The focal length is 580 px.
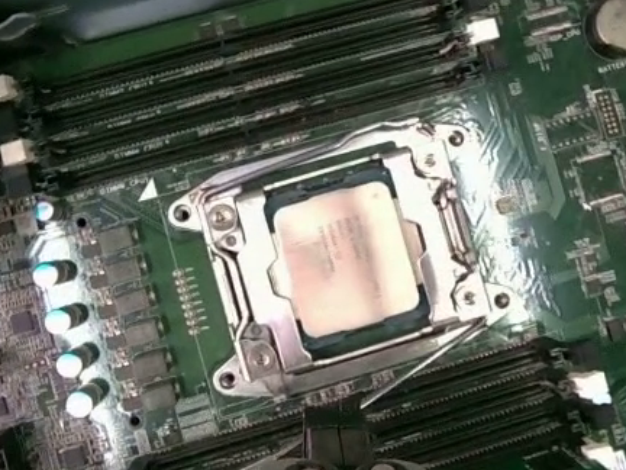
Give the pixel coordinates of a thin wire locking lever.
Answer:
(433,353)

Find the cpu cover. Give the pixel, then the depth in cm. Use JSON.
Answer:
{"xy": [426, 229], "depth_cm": 18.6}

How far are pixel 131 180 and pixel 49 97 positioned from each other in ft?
0.119

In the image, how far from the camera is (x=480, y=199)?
19.4cm

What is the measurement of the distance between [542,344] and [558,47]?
0.332 ft

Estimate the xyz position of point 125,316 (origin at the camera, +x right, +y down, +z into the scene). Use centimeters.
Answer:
(-5.9, 2.6, 18.0)

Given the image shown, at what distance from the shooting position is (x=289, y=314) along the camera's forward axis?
182mm

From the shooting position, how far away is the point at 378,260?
18.4cm

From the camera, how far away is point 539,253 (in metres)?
0.196

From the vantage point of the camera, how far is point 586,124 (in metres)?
0.197

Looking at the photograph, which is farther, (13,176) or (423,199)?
(423,199)

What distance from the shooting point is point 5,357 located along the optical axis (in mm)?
182

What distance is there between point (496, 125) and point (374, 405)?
0.101 meters

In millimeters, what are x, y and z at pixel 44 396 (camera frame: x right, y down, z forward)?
(-86, 52, 183)

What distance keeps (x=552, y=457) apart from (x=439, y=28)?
0.141 m

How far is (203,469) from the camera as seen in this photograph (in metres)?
0.184

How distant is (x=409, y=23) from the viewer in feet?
0.617
